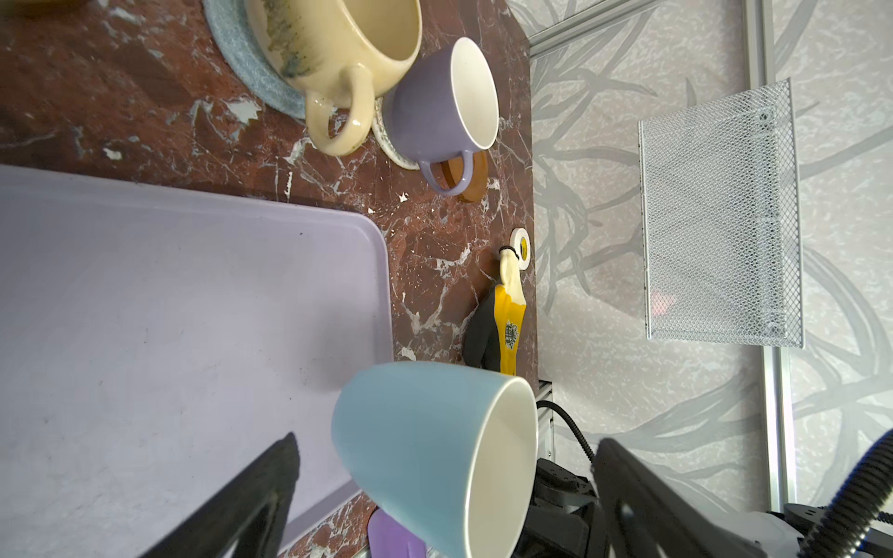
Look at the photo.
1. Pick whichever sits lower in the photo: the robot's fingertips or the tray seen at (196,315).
The robot's fingertips.
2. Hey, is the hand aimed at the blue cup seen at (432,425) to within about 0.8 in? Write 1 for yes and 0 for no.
0
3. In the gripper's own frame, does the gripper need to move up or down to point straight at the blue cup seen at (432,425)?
Down.
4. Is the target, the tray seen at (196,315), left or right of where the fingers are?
Left.
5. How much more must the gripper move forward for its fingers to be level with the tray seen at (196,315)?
Approx. 3.8 in.
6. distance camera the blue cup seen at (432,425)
Approx. 5.6 in.
